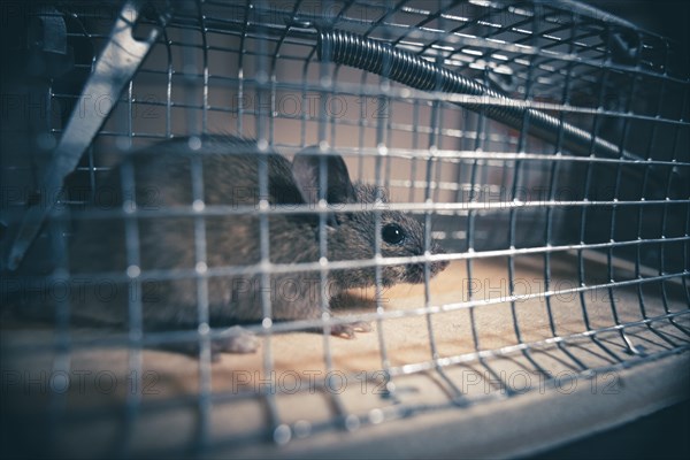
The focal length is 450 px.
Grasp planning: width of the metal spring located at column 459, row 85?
0.7 cm
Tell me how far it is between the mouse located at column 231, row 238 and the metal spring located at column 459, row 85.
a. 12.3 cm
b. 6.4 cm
b
